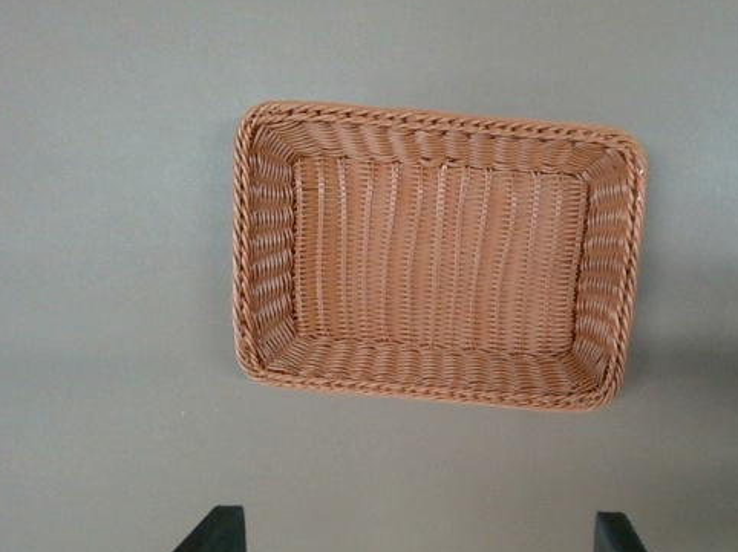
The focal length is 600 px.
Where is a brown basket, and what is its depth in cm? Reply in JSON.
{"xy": [438, 256], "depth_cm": 56.8}
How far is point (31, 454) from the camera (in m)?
0.610
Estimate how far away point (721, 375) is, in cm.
59.0
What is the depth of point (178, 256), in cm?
57.3
